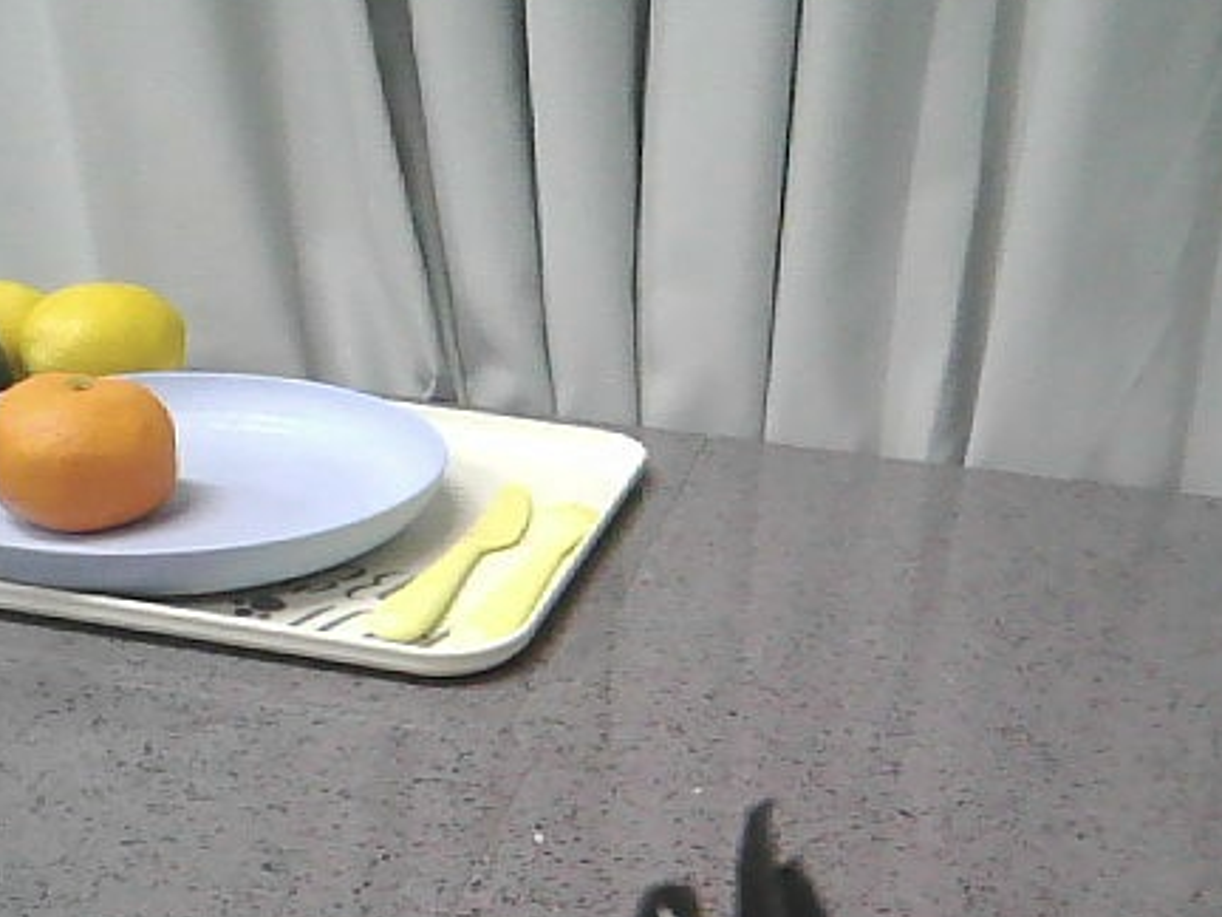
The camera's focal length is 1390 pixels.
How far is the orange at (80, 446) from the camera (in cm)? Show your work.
Physical span ≈ 6.4 cm
Edges: (80, 375), (80, 530)
Span in pixels = 530 − 375 = 155 px
Distance = focal length × physical span / span in pixels = 1390 × 6.4 / 155 = 57.4 cm
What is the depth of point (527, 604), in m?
0.54
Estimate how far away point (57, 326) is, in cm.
68.6
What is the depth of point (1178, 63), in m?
0.67
